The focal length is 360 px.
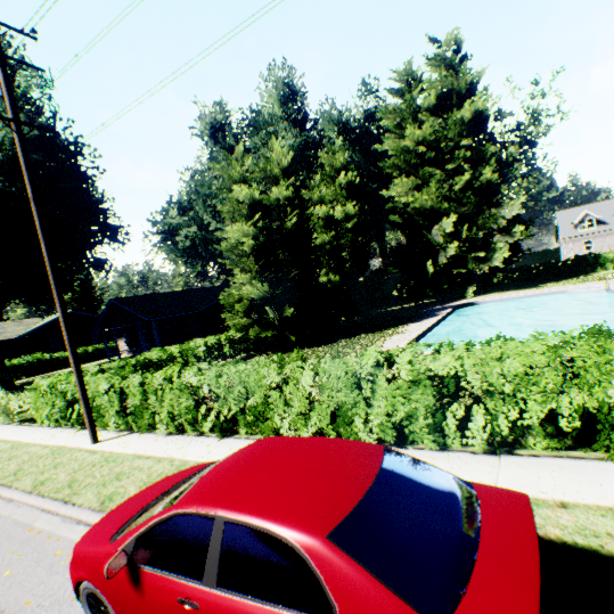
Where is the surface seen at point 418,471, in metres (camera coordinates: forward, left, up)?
(3.11, -0.98, -1.44)

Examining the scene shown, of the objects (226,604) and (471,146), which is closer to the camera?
(226,604)

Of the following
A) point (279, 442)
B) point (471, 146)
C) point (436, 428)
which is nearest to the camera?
point (279, 442)

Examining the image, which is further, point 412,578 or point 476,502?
point 476,502

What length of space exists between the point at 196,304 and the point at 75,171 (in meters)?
15.1

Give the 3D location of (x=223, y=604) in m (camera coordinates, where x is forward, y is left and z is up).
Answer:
(2.55, 0.61, -2.19)

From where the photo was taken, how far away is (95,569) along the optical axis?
3.44m

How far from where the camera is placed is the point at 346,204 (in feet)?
110

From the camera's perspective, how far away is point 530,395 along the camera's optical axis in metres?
5.33

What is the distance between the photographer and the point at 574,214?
57.0 metres

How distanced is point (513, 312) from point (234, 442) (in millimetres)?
29004

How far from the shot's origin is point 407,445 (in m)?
6.52

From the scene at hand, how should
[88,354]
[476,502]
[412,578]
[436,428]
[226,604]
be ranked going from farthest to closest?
1. [88,354]
2. [436,428]
3. [476,502]
4. [226,604]
5. [412,578]

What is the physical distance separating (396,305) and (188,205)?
2736cm

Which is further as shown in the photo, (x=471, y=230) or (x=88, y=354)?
(x=88, y=354)

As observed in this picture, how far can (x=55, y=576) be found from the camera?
4.78 meters

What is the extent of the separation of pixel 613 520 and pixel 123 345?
47.1 m

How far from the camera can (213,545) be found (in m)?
2.75

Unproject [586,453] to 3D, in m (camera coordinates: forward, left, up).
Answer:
(5.23, -4.10, -2.17)

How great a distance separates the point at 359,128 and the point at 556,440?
59734 mm

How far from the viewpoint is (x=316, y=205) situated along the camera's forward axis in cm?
3046

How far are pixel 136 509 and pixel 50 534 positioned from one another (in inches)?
133

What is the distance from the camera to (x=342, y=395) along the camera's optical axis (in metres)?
6.91
